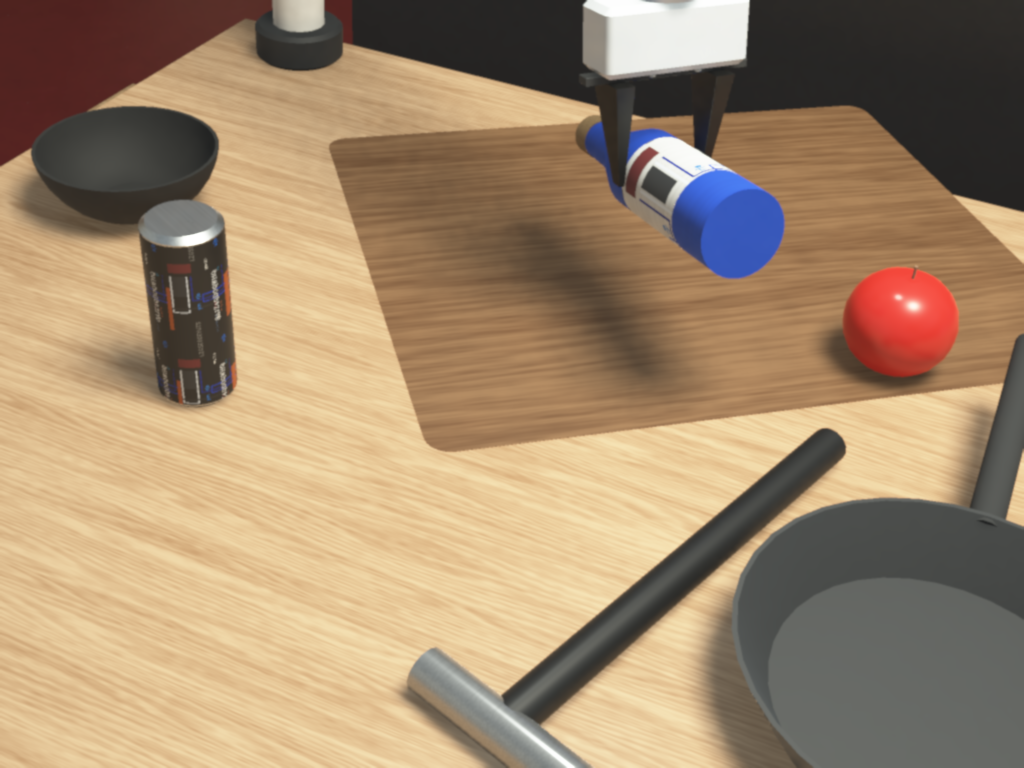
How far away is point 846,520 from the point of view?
30.82 inches

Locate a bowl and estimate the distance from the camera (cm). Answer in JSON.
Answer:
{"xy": [125, 160], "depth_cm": 111.7}

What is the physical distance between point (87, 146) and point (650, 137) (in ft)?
1.61

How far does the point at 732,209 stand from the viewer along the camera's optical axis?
816 mm

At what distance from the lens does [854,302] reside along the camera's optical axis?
3.091ft

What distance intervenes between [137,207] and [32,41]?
2.14 meters

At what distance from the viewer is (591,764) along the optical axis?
0.68 m

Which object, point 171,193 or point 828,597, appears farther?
point 171,193

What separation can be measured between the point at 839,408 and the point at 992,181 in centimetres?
62.6

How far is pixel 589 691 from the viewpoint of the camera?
2.347 feet

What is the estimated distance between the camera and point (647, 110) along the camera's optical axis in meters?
1.55

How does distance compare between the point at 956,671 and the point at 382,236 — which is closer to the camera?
the point at 956,671

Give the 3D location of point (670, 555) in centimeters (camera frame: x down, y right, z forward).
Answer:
(10.1, 9.3, 77.0)

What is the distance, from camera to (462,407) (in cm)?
90.3

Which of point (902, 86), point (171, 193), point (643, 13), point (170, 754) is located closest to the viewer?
point (170, 754)

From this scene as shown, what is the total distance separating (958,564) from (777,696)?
6.15 inches

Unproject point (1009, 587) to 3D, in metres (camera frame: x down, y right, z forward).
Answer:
(0.121, 0.295, 0.778)

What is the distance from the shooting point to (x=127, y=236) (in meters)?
1.05

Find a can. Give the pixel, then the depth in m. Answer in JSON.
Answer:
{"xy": [189, 301], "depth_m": 0.829}
